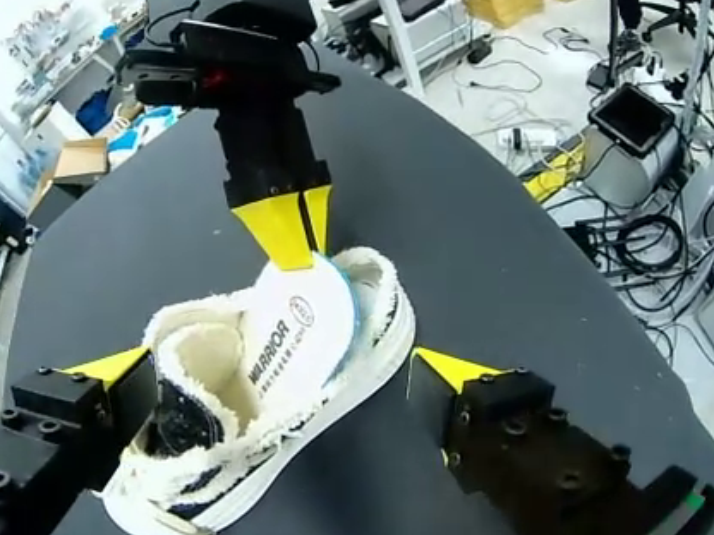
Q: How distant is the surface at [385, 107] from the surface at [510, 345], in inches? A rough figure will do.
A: 10in
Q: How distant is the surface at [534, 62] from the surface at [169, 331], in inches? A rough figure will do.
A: 75in
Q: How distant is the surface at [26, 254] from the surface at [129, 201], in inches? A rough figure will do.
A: 120in
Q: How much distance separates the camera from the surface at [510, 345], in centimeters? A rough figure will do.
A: 21cm
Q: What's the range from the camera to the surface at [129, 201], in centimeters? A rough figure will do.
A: 44cm
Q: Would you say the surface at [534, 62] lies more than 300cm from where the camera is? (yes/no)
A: No
